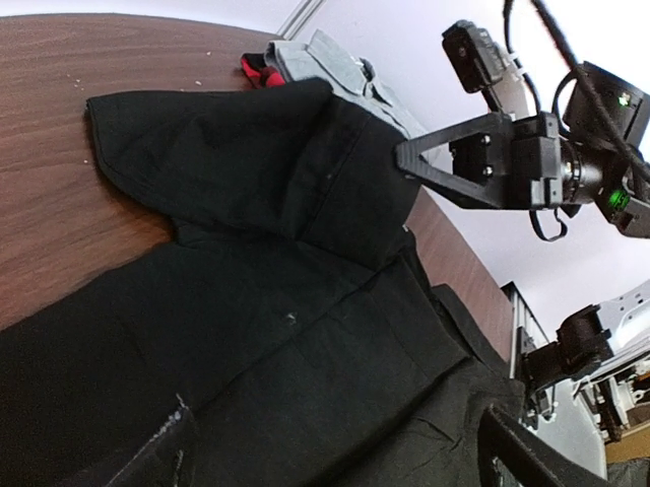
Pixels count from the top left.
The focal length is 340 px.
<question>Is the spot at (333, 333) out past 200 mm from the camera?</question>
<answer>Yes</answer>
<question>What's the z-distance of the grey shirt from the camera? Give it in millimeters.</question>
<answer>Approx. 418 mm</answer>
